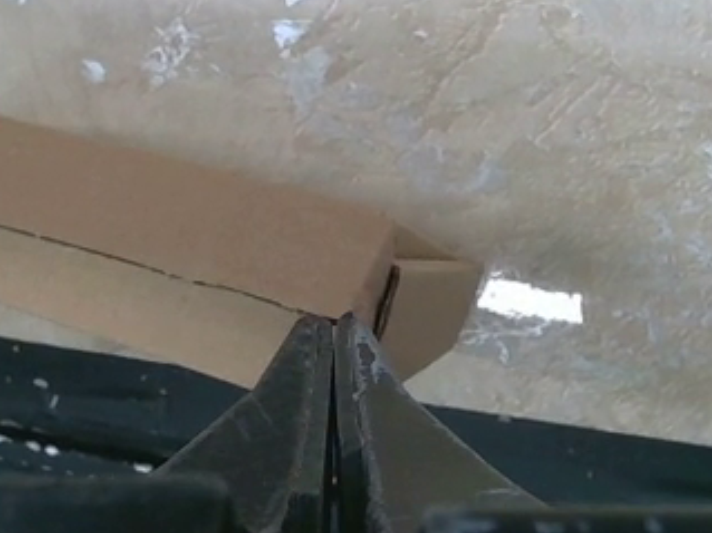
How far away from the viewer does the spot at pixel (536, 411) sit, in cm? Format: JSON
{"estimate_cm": 29.5}
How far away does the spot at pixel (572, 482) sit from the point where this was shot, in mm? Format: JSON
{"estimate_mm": 298}
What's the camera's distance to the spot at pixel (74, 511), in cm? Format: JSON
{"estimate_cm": 3.4}
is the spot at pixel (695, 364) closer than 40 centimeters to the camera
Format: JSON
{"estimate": true}
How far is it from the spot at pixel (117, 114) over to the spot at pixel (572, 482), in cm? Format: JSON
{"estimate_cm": 20.7}
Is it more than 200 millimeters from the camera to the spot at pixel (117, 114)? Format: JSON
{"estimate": true}
